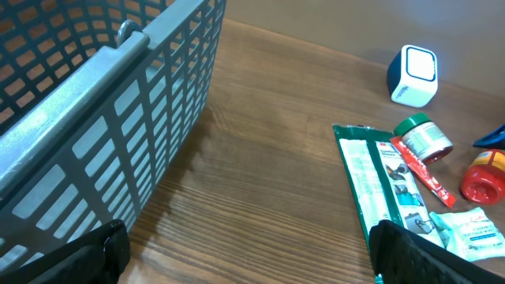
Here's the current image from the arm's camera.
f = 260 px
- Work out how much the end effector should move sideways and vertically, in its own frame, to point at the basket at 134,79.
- left 78 millimetres, up 36 millimetres
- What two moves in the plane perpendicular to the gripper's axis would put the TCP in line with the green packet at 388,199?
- right 225 millimetres, down 200 millimetres
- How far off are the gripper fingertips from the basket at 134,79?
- approx 131 millimetres
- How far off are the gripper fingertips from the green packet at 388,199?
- approx 404 millimetres
